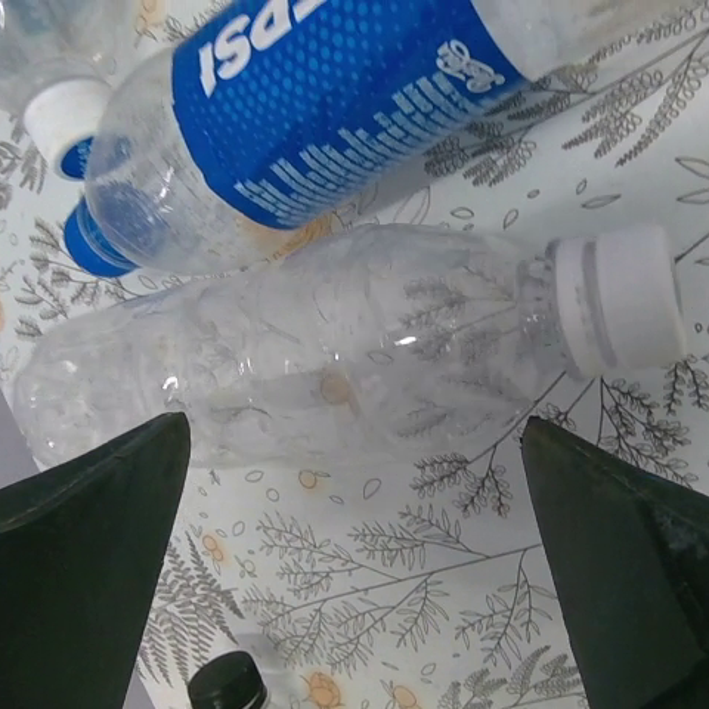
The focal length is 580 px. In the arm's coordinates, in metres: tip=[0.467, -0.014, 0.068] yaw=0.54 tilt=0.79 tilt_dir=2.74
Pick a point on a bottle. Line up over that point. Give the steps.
Bottle: at (398, 340)
Spot straight below the gripper: (432, 382)
Offset right in the image ~ -0.013 m
Offset up in the image ~ 0.014 m
Image right, in the arm's axes = (cos(yaw), sin(yaw)) = (cos(0.54), sin(0.54)) = (0.858, 0.514)
Image up, in the arm's axes = (-sin(yaw), cos(yaw)) = (-0.514, 0.858)
Move = offset right * image right + offset up * image up = -0.013 * (0.858, 0.514) + 0.014 * (-0.514, 0.858) = (-0.018, 0.005) m
Goal = tip + move = (0.467, -0.014) + (-0.018, 0.005) = (0.449, -0.009) m
Length of the move = sqrt((-0.018)**2 + 0.005**2) = 0.019 m
Lined up already (within 0.02 m)? 0.019 < 0.02, so yes
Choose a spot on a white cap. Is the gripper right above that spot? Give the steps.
White cap: at (64, 114)
Spot straight below the gripper: (432, 382)
Offset right in the image ~ -0.111 m
Offset up in the image ~ 0.085 m
Image right, in the arm's axes = (cos(yaw), sin(yaw)) = (cos(0.54), sin(0.54)) = (0.858, 0.514)
Image up, in the arm's axes = (-sin(yaw), cos(yaw)) = (-0.514, 0.858)
Move = offset right * image right + offset up * image up = -0.111 * (0.858, 0.514) + 0.085 * (-0.514, 0.858) = (-0.139, 0.016) m
Goal = tip + move = (0.467, -0.014) + (-0.139, 0.016) = (0.328, 0.002) m
Length of the move = sqrt((-0.139)**2 + 0.016**2) = 0.140 m
Lined up (within 0.02 m)? 0.140 >= 0.02, so no
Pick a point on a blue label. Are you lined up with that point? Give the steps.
Blue label: at (303, 96)
Spot straight below the gripper: (432, 382)
Offset right in the image ~ -0.003 m
Offset up in the image ~ 0.078 m
Image right, in the arm's axes = (cos(yaw), sin(yaw)) = (cos(0.54), sin(0.54)) = (0.858, 0.514)
Image up, in the arm's axes = (-sin(yaw), cos(yaw)) = (-0.514, 0.858)
Move = offset right * image right + offset up * image up = -0.003 * (0.858, 0.514) + 0.078 * (-0.514, 0.858) = (-0.043, 0.065) m
Goal = tip + move = (0.467, -0.014) + (-0.043, 0.065) = (0.424, 0.051) m
Length of the move = sqrt((-0.043)**2 + 0.065**2) = 0.078 m
Lined up (within 0.02 m)? 0.078 >= 0.02, so no
